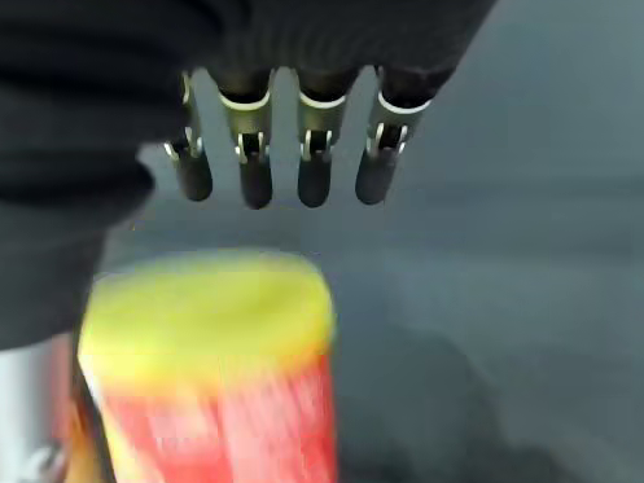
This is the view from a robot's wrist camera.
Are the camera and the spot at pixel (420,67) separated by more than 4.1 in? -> No
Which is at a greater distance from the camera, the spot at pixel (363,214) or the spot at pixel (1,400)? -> The spot at pixel (363,214)
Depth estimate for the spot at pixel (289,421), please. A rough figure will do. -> 3 in
